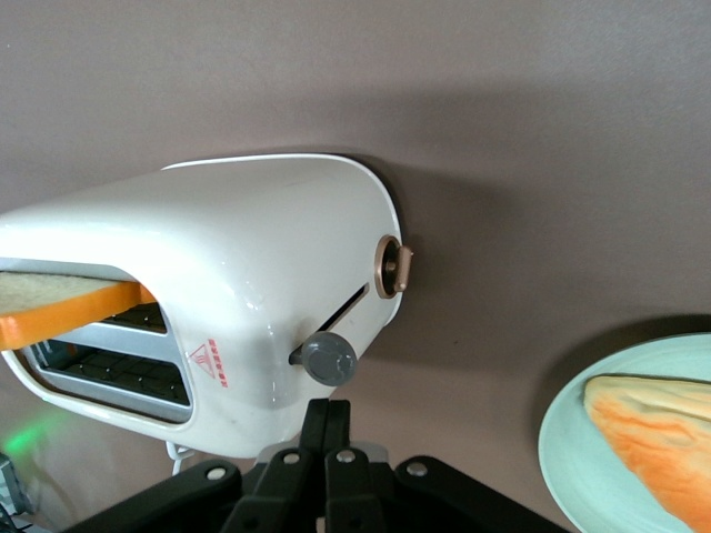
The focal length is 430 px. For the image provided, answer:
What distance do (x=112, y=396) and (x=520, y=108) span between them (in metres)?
0.285

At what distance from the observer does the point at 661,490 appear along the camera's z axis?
0.812 feet

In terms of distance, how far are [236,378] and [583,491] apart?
27.5 centimetres

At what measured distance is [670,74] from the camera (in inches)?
8.31

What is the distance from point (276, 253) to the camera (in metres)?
0.185

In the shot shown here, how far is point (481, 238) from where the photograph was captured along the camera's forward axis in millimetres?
281

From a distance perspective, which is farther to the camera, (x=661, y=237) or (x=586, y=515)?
(x=586, y=515)

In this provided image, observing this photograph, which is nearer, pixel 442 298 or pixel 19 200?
pixel 442 298

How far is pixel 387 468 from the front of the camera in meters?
0.109

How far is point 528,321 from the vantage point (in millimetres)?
288

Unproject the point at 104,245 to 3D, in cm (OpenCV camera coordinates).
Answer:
(-11.1, -0.9, 18.4)

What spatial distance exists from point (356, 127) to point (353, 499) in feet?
0.809

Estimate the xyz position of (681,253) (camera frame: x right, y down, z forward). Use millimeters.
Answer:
(180, -8, 237)

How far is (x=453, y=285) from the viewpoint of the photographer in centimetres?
30.1

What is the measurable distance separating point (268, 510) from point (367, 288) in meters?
0.170

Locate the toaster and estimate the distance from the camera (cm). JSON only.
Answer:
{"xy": [221, 290], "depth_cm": 17.0}

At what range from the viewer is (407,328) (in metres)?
0.330

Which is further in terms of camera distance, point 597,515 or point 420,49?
point 597,515
